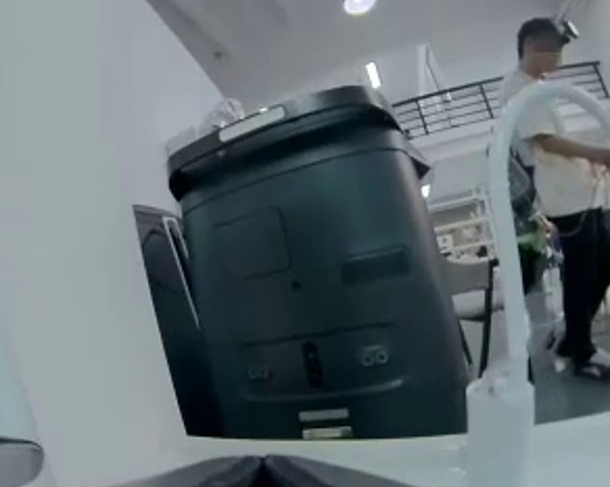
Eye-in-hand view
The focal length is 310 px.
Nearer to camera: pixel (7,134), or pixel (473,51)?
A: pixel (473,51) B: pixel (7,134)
B
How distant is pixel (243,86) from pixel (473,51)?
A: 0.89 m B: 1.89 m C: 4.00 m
C
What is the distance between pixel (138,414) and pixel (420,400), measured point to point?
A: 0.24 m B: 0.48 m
B
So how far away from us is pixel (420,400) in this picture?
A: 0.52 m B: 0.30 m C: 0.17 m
A
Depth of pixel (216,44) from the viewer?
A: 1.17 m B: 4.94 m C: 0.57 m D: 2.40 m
B
